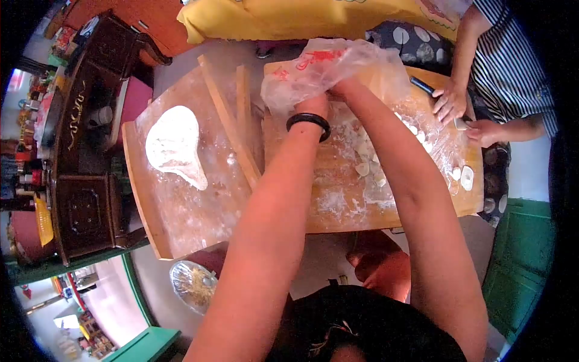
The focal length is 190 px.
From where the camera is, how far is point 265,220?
0.649 ft

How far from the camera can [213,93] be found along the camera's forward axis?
1.029 ft

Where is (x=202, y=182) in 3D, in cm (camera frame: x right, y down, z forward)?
(-13.7, 0.3, 31.5)

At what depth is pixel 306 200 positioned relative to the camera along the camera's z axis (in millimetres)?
229

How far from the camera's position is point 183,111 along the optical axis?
0.961 feet

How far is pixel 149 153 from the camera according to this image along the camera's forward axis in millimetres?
300

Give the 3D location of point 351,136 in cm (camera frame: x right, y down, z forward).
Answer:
(16.4, -9.9, 39.3)

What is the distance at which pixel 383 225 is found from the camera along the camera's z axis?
38.1 cm

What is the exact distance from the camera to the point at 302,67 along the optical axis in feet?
0.958

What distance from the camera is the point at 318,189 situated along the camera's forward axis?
0.410m

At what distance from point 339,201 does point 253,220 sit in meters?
0.259

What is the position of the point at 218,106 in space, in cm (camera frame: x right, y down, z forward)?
(-11.0, -13.6, 31.1)

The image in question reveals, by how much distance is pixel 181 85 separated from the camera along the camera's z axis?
14.55 inches

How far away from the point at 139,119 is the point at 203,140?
9.49 inches

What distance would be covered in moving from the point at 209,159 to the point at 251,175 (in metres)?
0.115
